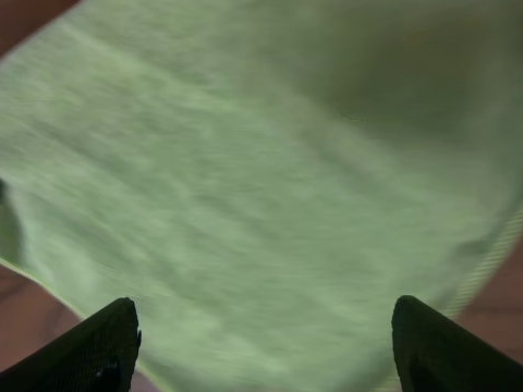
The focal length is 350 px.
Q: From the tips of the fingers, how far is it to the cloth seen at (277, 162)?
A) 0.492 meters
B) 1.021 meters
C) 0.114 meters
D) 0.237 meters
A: C
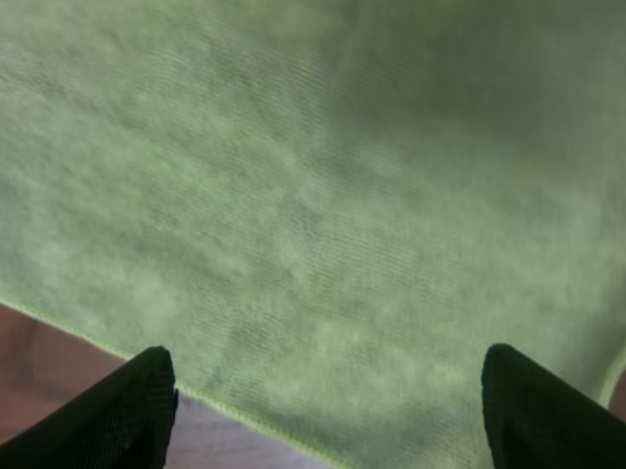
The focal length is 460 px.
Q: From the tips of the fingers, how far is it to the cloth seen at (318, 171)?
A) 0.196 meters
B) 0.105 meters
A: B
